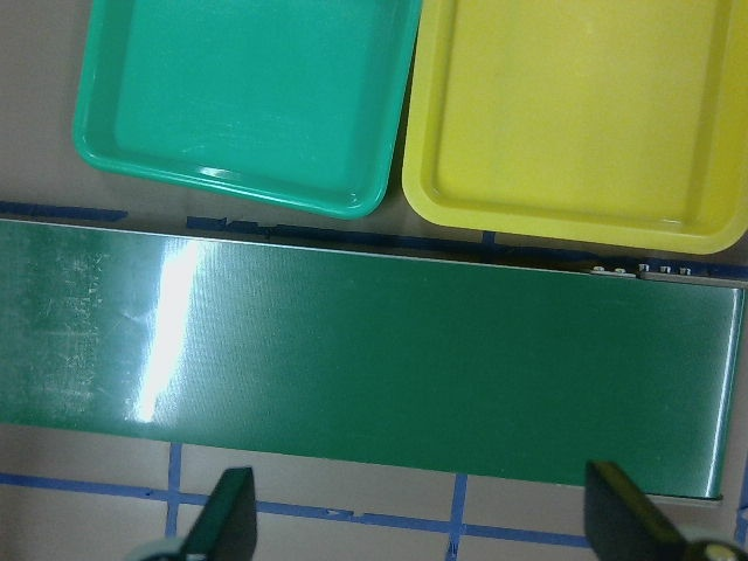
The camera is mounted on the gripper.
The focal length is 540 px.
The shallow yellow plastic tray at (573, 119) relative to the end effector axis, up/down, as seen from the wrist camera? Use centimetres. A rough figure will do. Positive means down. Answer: -15
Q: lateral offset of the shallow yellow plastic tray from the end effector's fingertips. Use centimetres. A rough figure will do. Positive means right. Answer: 14
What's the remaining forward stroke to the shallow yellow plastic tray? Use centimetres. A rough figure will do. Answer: 28
